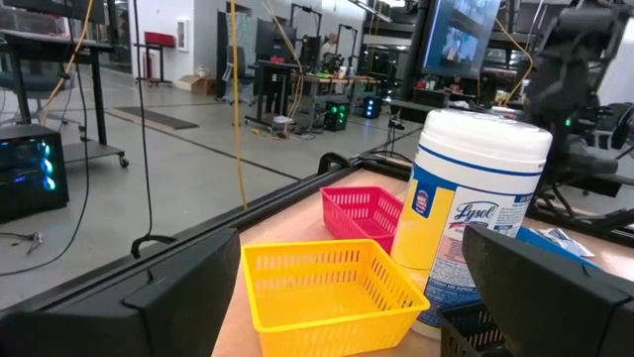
To move the white tub @ (475, 197) off the picture by the shortest route, should it be slid left or right?
right
If this photo were flipped vertically, which side would the white tub @ (475, 197) be on, right or left?
right
